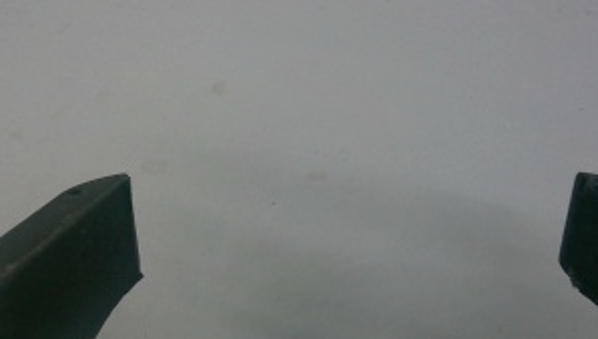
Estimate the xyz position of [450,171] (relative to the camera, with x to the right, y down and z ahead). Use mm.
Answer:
(53, 1, 151)

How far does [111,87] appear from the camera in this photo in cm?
18.5

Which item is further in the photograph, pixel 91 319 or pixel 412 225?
pixel 412 225

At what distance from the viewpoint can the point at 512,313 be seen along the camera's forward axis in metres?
0.124

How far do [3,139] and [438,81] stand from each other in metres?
0.175

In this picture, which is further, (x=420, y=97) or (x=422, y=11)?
(x=422, y=11)

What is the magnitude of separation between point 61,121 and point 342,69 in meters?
0.116

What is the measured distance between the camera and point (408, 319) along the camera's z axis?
12.5 centimetres

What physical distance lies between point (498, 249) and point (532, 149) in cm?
4.4

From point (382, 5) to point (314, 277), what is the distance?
0.137 meters

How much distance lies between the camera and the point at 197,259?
5.47 inches

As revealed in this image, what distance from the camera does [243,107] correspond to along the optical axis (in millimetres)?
174

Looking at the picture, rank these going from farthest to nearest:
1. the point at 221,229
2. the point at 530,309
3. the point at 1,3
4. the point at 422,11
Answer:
the point at 1,3 > the point at 422,11 > the point at 221,229 > the point at 530,309

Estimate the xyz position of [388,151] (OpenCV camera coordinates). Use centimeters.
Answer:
(3.2, -0.7, 15.8)

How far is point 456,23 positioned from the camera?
0.195m

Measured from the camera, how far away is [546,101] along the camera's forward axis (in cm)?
16.6

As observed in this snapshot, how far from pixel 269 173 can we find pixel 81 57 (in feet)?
0.365

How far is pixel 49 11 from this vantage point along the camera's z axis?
22.1 centimetres

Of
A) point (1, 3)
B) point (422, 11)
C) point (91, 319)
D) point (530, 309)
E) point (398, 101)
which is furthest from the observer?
point (1, 3)

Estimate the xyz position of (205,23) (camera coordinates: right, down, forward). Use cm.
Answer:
(-4.4, -7.0, 20.6)

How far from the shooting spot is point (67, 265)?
0.070 m

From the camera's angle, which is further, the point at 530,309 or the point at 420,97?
the point at 420,97

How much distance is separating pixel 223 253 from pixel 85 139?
7.7cm
